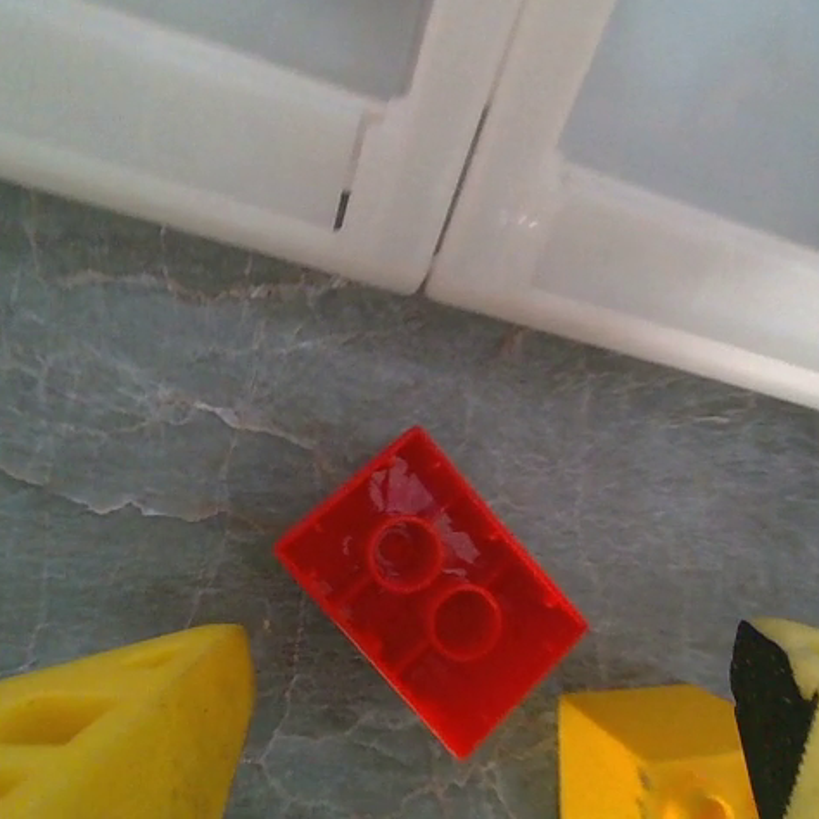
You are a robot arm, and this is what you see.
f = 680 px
The horizontal direction the yellow brick at (645, 754) must move in the image to reach the red lego at (406, 558) is left.
Considering only the image's vertical axis, the way the yellow brick at (645, 754) lies from the red lego at (406, 558) is down.
